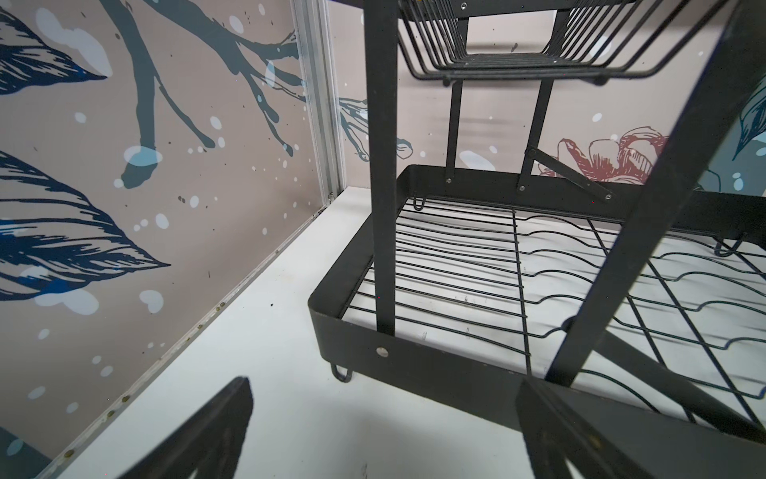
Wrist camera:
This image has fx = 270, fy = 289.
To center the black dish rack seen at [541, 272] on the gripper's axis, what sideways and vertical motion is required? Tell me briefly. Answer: Move 17.2 centimetres right and 7.7 centimetres down.
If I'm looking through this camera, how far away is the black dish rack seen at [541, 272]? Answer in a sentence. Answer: From the lens, the black dish rack seen at [541, 272] is about 29.0 centimetres away.
